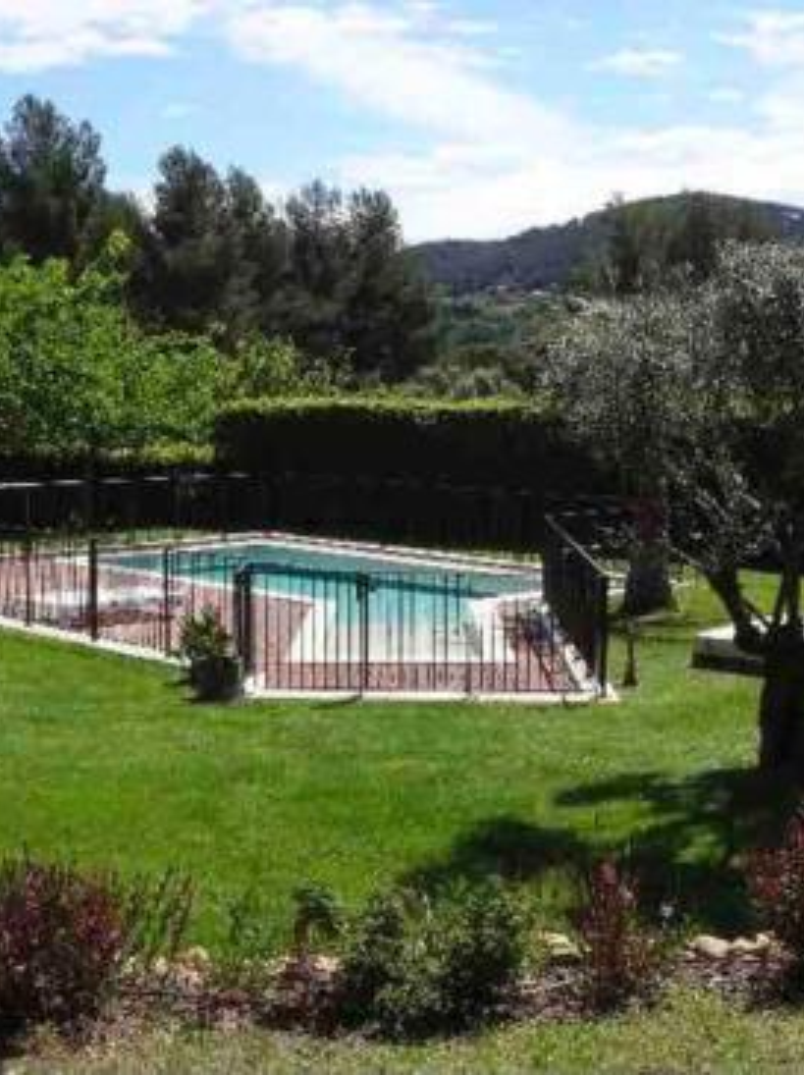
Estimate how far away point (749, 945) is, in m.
6.453
